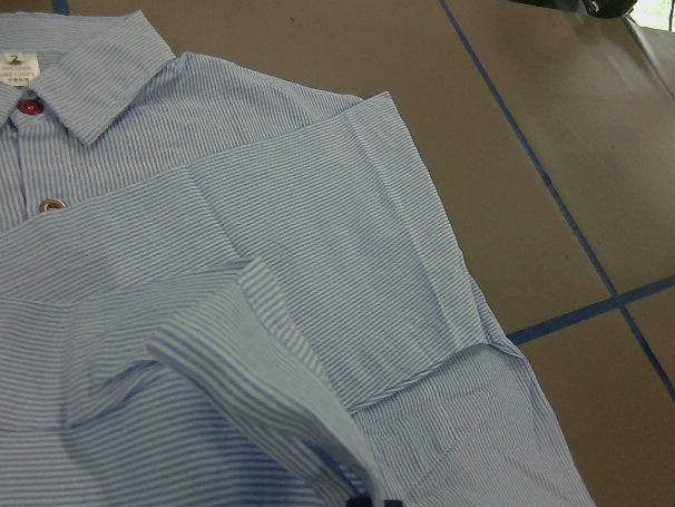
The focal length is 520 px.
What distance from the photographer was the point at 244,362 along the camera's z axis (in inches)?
7.56

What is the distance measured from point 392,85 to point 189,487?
14.65 inches

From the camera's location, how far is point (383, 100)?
439 millimetres

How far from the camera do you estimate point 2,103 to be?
29.6 cm

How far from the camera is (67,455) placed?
0.229 metres

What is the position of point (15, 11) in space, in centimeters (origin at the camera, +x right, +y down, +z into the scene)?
(-20.9, -15.7, 33.3)

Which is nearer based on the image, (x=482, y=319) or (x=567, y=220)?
(x=482, y=319)

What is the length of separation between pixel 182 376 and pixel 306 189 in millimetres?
201

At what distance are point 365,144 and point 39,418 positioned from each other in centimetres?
28.9

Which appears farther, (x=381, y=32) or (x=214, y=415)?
(x=381, y=32)

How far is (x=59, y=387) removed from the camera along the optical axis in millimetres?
241

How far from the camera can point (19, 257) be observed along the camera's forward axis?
0.263m

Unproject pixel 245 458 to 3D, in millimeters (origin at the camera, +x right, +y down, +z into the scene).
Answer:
(-41, 92, 234)

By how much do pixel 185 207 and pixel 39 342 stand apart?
0.362 ft

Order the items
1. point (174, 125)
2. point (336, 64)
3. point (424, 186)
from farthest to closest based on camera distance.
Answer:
point (336, 64) > point (424, 186) > point (174, 125)

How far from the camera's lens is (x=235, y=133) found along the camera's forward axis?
368 millimetres

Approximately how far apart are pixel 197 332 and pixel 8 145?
186mm

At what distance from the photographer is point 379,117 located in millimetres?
433

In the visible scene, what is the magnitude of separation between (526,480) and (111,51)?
38.5 centimetres

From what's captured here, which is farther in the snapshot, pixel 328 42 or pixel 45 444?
pixel 328 42

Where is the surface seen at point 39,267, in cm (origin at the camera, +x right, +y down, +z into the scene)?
(-15.2, 0.7, 26.4)

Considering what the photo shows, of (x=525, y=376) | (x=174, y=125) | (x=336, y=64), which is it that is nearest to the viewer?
(x=174, y=125)

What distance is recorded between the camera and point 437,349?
34.1 centimetres
